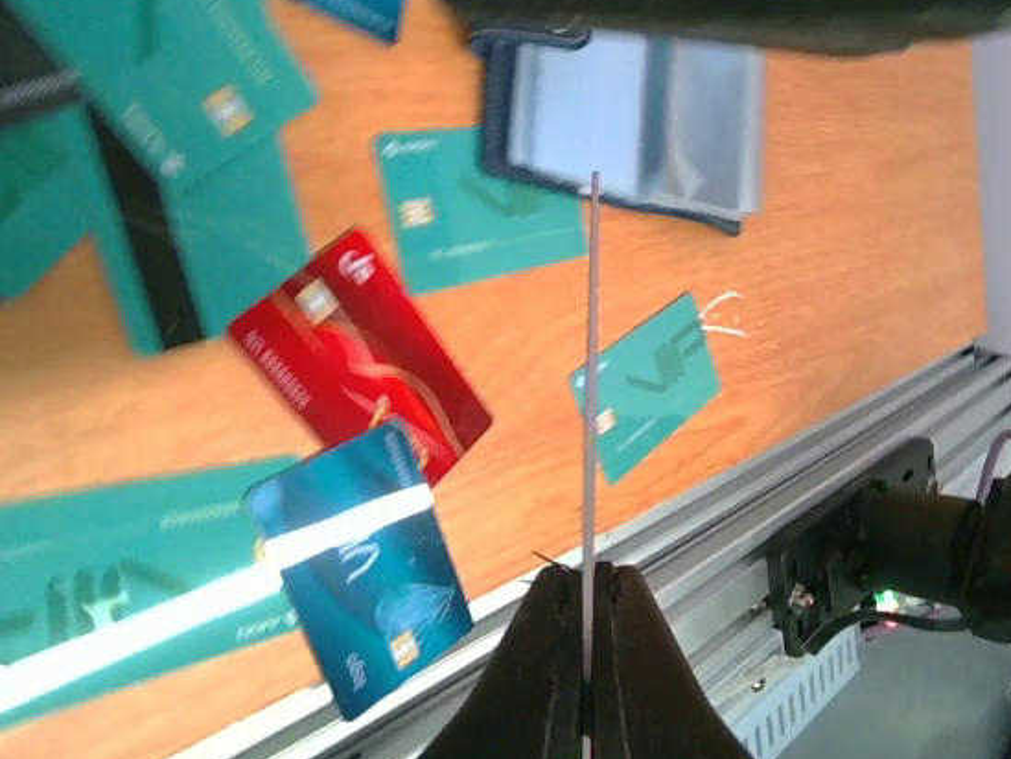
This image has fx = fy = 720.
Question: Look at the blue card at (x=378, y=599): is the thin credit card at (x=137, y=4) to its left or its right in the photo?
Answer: Left

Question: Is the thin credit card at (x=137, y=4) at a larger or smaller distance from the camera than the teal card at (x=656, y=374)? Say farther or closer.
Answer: Closer

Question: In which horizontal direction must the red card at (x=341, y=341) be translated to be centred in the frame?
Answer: Right

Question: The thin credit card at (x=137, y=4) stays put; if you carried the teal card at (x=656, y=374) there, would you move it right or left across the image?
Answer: Left

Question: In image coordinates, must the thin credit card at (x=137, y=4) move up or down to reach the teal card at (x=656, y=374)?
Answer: Down

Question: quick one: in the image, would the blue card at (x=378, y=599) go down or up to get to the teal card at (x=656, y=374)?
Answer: Up

